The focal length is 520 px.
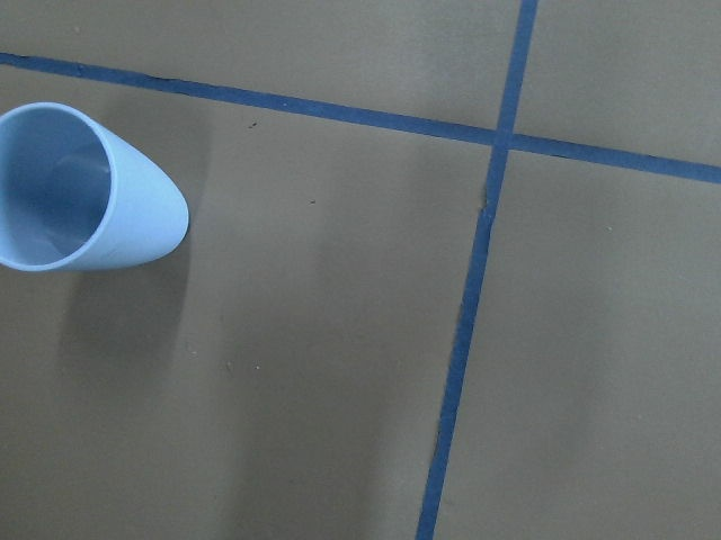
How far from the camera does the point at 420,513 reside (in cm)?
31.5

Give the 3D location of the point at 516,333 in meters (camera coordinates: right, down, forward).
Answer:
(0.093, 0.039, 0.314)

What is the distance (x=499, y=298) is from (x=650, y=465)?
0.129 metres

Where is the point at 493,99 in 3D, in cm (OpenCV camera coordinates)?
(8.2, -10.5, 32.3)

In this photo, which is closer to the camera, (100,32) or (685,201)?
(685,201)

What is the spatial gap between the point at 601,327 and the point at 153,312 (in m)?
0.279

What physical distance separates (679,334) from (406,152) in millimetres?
195

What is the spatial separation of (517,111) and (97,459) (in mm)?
348

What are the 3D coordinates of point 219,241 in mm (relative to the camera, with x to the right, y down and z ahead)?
(-92, -17, 337)

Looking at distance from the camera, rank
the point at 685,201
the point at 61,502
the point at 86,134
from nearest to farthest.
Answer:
the point at 86,134
the point at 685,201
the point at 61,502

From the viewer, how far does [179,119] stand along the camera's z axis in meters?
0.344

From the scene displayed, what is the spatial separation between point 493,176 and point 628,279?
3.95 inches

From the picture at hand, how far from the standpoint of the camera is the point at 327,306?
0.327 m

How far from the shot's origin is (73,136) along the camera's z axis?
275mm

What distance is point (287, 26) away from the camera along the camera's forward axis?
339mm

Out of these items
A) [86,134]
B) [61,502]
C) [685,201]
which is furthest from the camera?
[61,502]

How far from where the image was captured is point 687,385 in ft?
0.993

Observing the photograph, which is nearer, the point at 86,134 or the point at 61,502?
the point at 86,134

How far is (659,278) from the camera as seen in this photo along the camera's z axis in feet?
1.008

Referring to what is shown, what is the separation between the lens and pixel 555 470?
30.8 centimetres

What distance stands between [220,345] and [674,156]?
30.1cm

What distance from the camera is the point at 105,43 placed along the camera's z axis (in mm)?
353
